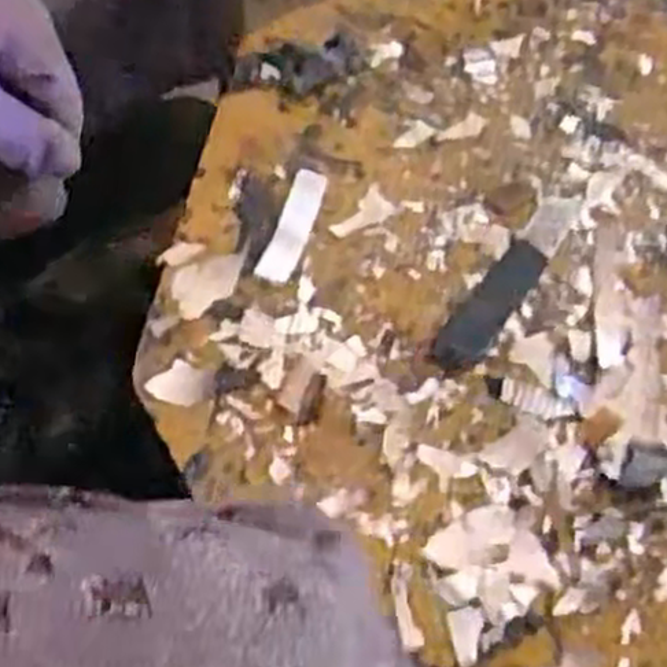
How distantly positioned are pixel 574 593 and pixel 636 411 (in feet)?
0.283

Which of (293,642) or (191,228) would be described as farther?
(191,228)

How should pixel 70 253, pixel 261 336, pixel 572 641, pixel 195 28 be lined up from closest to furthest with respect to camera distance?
1. pixel 572 641
2. pixel 261 336
3. pixel 195 28
4. pixel 70 253

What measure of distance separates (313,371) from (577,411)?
117 mm

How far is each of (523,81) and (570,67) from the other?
2.6 centimetres

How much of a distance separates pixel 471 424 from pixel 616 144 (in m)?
0.166

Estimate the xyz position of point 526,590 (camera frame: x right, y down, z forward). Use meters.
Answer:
(0.080, 0.107, 0.437)

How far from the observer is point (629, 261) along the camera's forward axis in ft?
1.642

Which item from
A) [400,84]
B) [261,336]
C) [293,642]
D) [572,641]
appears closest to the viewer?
[293,642]

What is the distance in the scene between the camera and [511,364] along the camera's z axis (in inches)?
18.70

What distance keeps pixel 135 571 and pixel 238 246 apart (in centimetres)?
26.9

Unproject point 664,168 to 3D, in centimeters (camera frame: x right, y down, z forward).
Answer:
(16.1, -8.0, 52.5)

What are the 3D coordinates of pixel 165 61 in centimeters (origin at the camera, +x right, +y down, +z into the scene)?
(-10.4, -16.8, 66.0)

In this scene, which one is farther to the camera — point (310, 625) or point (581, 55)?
point (581, 55)

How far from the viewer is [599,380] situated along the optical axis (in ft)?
1.548

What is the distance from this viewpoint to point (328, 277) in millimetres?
487

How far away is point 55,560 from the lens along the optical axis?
244 millimetres

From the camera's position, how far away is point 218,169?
1.668 ft

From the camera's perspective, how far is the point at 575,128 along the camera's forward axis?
530 millimetres

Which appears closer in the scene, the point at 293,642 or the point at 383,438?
the point at 293,642

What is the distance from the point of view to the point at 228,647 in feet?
0.743

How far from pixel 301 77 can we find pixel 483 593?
0.864ft

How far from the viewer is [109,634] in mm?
227
